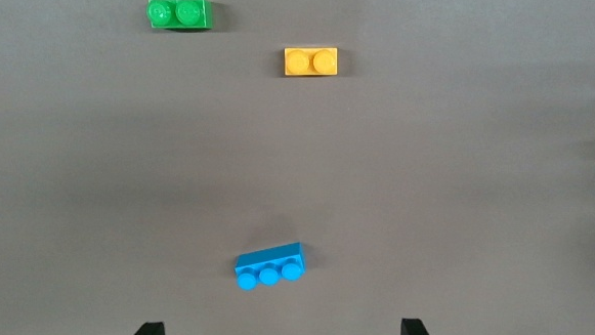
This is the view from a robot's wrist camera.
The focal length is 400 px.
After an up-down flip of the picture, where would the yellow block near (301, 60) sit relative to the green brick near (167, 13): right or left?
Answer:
right
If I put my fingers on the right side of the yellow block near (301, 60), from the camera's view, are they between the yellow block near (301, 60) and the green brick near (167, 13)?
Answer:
no
